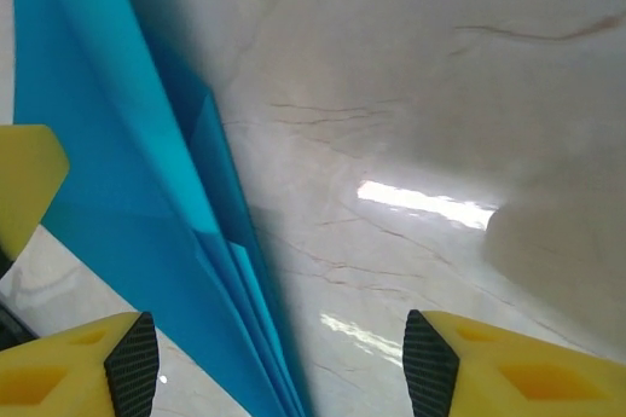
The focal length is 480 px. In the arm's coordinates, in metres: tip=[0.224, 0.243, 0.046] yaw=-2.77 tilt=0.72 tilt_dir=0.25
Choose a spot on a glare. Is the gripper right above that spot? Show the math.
Glare: at (464, 212)
Going straight down, the gripper lands at: (379, 251)
Error right in the picture ≈ 0.019 m
Error up in the picture ≈ 0.017 m
Picture right, in the arm's axes = (cos(yaw), sin(yaw)) = (cos(-2.77), sin(-2.77)) = (-0.932, -0.363)
Picture up, in the arm's axes = (-sin(yaw), cos(yaw)) = (0.363, -0.932)
Move = error right × picture right + error up × picture up = 0.019 × (-0.932, -0.363) + 0.017 × (0.363, -0.932) = (-0.012, -0.023) m
Goal = tip + move = (0.224, 0.243) + (-0.012, -0.023) = (0.212, 0.220) m
Distance to move = √((-0.012)² + (-0.023)²) = 0.026 m
Lined up (within 0.02 m)? 0.026 ≥ 0.02, so no
